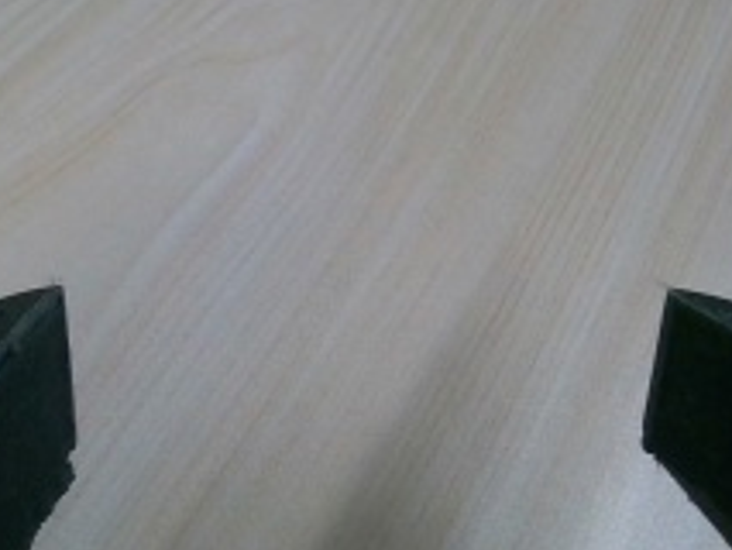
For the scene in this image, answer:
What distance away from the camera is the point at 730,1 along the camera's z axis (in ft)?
0.746

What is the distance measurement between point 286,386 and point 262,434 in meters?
0.011

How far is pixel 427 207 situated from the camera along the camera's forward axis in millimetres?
175

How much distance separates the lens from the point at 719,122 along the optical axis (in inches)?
7.95

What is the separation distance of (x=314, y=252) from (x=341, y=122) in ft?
0.126

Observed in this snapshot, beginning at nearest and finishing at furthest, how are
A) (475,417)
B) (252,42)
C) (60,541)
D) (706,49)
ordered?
(60,541), (475,417), (252,42), (706,49)

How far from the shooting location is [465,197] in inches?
7.02

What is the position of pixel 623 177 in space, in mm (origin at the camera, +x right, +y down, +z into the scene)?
(62, -24, 188)

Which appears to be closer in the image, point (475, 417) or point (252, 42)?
point (475, 417)

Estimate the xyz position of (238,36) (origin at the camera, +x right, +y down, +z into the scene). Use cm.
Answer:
(-3.4, -6.3, 19.4)

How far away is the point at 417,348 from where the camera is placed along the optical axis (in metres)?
0.157

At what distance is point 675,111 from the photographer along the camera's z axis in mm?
202

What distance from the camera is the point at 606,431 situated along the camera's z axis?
0.507ft

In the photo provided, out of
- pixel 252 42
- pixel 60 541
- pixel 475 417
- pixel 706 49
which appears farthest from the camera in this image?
pixel 706 49

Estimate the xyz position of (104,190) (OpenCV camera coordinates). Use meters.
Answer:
(-0.060, -0.019, 0.165)

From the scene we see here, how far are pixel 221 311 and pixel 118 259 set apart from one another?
0.084 feet

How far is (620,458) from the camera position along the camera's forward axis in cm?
15.2

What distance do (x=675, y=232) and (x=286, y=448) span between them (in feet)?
0.345

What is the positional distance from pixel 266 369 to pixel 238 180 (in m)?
0.047

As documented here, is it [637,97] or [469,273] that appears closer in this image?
[469,273]

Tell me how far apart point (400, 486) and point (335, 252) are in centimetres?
5.2

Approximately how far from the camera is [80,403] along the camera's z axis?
0.140 m

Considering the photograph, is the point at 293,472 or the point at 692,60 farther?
the point at 692,60
